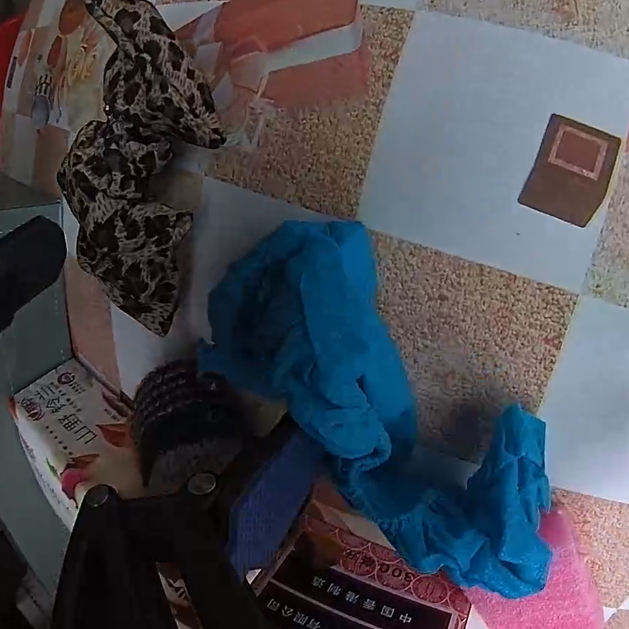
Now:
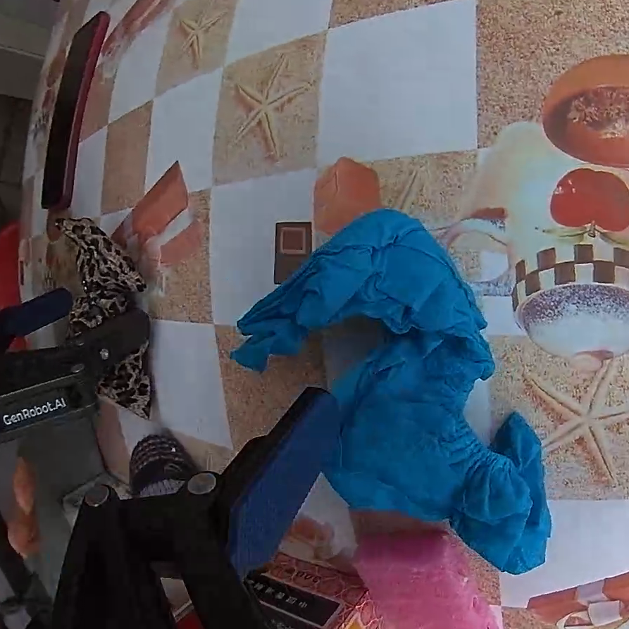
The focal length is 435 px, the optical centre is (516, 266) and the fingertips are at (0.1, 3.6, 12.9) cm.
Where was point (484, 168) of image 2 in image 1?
out of view
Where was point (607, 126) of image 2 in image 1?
out of view
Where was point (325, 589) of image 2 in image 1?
[426, 594]
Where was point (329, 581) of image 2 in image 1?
[427, 580]
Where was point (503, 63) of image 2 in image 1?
out of view
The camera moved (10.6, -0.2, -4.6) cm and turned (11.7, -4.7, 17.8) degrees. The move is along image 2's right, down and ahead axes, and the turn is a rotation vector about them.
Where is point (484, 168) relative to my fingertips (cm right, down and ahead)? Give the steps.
Same point in image 1: out of view, so can't triangulate
Depth by eye ≈ 14.3 cm
Right of the camera = (x − centre x) × depth / focal length = (484 − 516) × 14.3 / 435 = -1.1 cm
Down from the camera = (y − centre y) × depth / focal length = (168 − 266) × 14.3 / 435 = -3.2 cm
Offset = (right, down, depth) − fingertips = (-1.1, -3.2, 14.3) − (0.1, 3.6, 12.9) = (-1.2, -6.8, 1.4) cm
Between the fingers? no
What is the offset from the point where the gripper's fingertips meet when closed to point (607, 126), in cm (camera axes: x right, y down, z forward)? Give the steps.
Same point in image 1: out of view, so can't triangulate
Depth by eye ≈ 13.6 cm
Right of the camera ≈ 3.0 cm
Down from the camera ≈ -4.6 cm
Offset = (right, down, depth) − fingertips = (3.0, -4.6, 13.6) − (0.1, 3.6, 12.9) = (2.9, -8.2, 0.7) cm
Between the fingers? no
